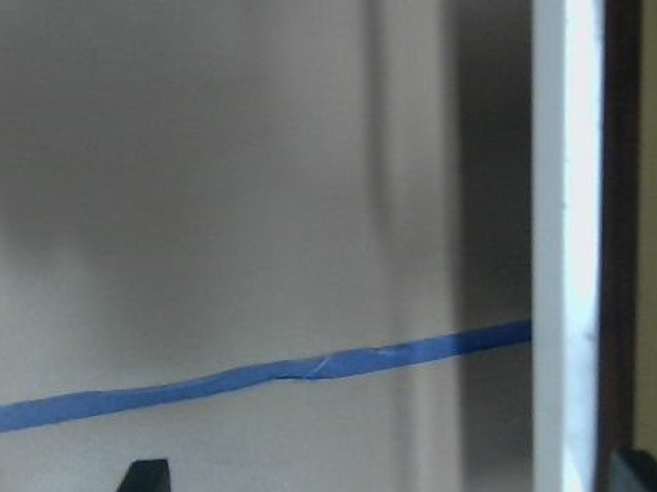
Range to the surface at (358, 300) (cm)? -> 29.1
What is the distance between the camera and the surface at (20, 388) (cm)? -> 25.8
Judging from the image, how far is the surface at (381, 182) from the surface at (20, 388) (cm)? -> 15.3
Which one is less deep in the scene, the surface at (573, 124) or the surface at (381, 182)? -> surface at (573, 124)
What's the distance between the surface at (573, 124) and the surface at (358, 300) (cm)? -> 16.2
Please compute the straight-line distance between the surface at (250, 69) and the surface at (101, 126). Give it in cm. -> 5.7
